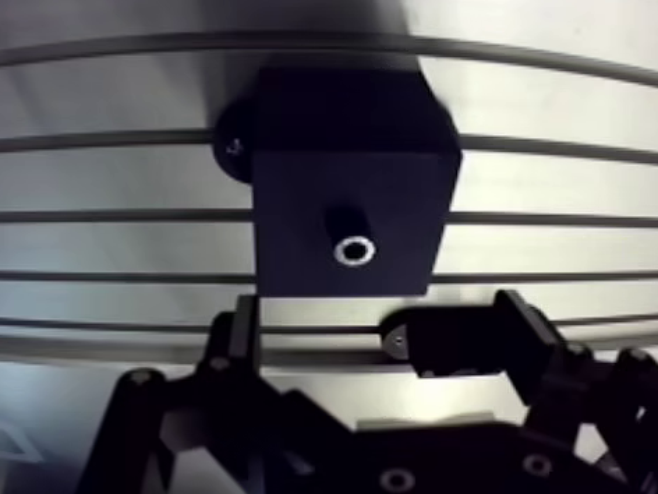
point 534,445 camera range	3.4 in
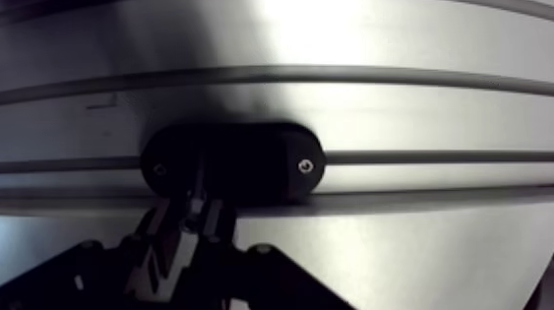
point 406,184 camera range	9.0 in
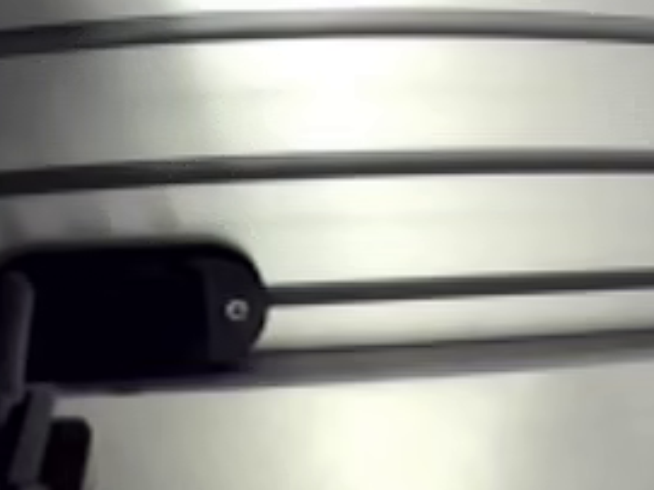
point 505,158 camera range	13.1 in
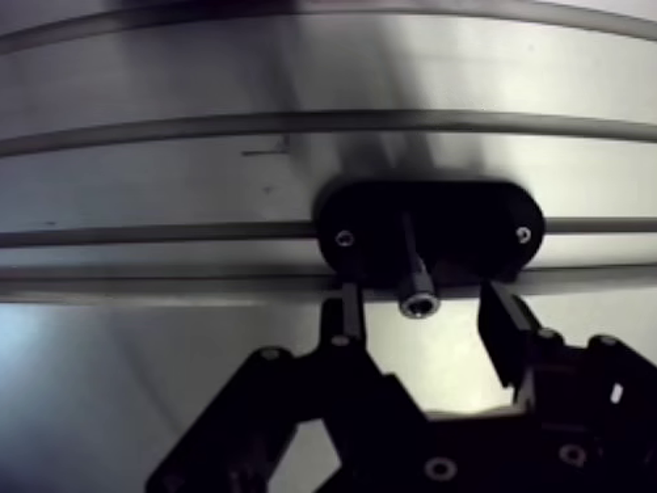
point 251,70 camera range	7.6 in
